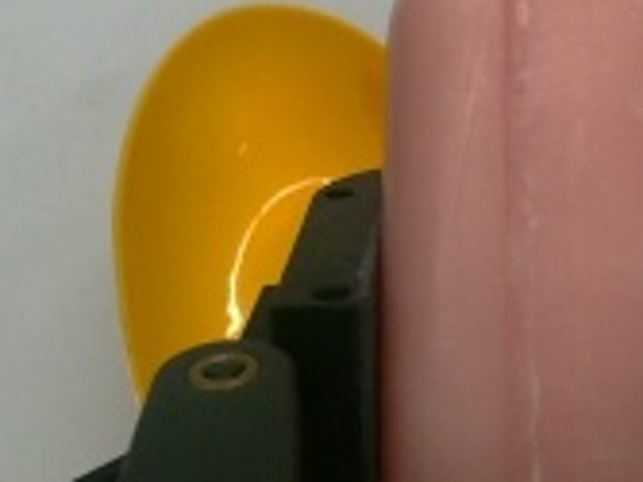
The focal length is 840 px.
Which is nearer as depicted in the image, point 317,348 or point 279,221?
point 317,348

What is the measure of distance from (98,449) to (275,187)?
71 millimetres

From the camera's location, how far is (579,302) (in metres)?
0.07

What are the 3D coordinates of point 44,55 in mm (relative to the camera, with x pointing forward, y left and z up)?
(234, 70, 48)

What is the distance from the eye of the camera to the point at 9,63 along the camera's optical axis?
234mm

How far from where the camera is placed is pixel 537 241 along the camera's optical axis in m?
0.07

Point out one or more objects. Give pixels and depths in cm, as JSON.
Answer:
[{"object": "pink sausage", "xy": [540, 321], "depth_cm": 6.7}, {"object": "yellow bowl", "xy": [229, 206], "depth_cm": 17.9}]

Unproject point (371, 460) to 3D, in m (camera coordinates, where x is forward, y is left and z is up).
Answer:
(0.079, -0.005, -0.021)

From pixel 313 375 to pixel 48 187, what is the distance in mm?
159

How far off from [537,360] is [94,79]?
18.7 cm

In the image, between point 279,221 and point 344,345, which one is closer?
point 344,345

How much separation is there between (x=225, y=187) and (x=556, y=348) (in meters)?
0.12

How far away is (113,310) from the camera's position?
0.682 feet

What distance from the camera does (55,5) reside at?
9.40 inches

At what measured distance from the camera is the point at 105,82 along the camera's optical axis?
229mm

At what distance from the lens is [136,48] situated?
0.23 m

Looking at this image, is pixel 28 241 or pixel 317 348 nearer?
pixel 317 348

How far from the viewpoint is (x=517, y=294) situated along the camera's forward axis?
0.07m
